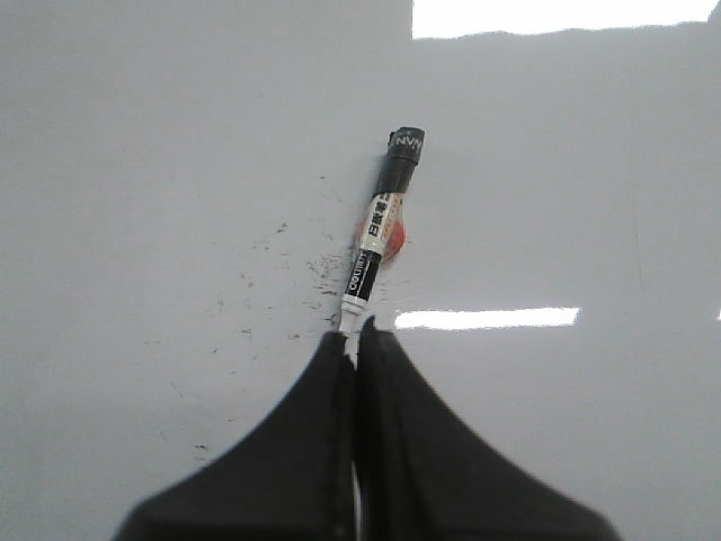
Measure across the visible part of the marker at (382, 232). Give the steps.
Physical size ≈ 12.6 cm
Edges: (352, 331), (414, 128)
Apparent size = √((414 − 352)² + (331 − 128)²) = 212 px
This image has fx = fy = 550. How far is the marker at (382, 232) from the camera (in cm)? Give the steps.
Depth = focal length × physical size / apparent size = 550 × 12.6 / 212 = 32.7 cm
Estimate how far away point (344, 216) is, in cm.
34.5
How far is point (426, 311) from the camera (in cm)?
33.4
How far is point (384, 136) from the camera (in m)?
0.355
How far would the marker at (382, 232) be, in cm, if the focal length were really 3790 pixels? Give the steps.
Depth = focal length × physical size / apparent size = 3790 × 12.6 / 212 = 225.3 cm
